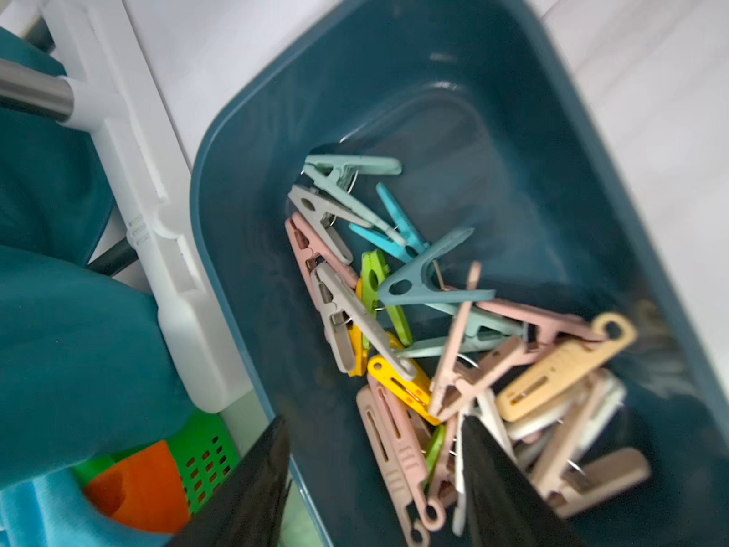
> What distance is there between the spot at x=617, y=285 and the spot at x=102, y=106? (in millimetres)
about 289 millimetres
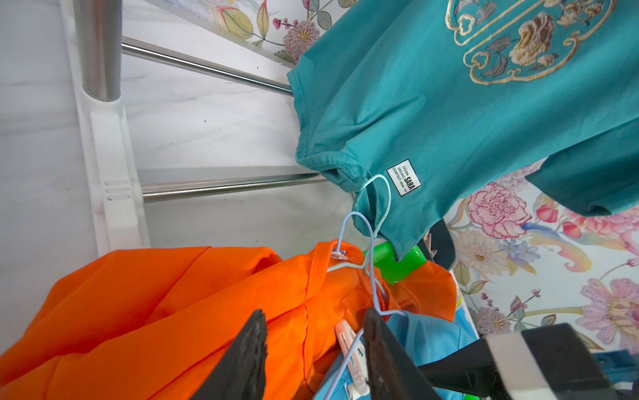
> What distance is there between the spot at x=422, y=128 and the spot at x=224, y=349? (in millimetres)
about 319 millimetres
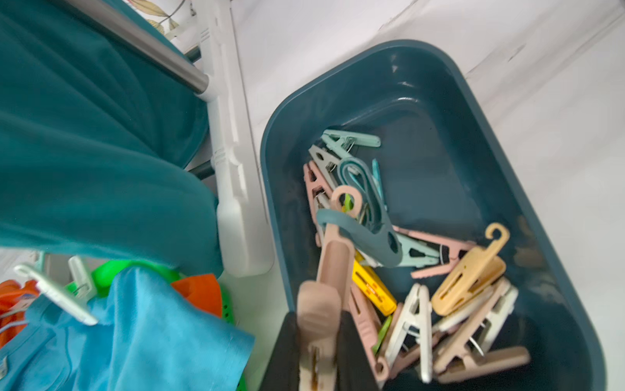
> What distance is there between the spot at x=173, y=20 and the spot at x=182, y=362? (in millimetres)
about 490 millimetres
